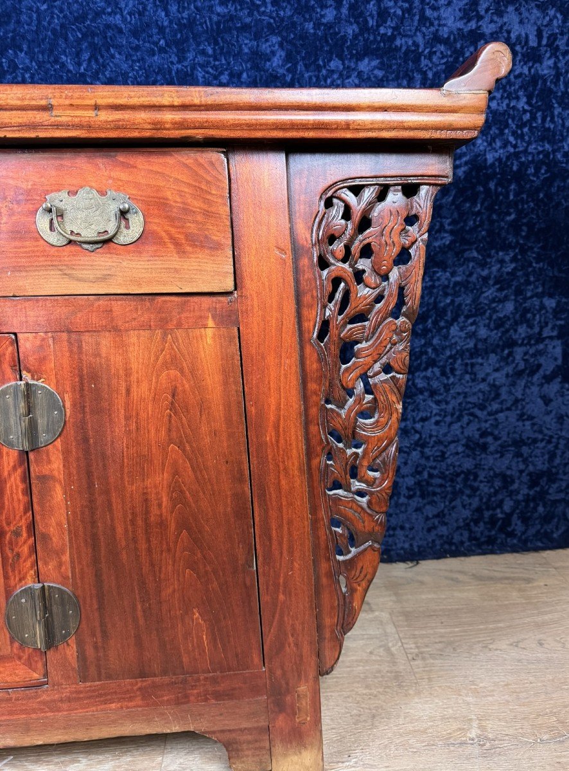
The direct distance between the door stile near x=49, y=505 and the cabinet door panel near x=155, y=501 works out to 5.1 inches.
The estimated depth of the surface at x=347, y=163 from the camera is 46.2 inches.
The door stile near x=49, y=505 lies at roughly 45.9 inches from the camera.
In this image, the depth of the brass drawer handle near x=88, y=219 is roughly 44.2 inches.
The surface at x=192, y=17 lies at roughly 64.6 inches from the camera.
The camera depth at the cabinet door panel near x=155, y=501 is 46.5 inches.
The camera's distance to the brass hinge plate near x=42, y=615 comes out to 46.3 inches.
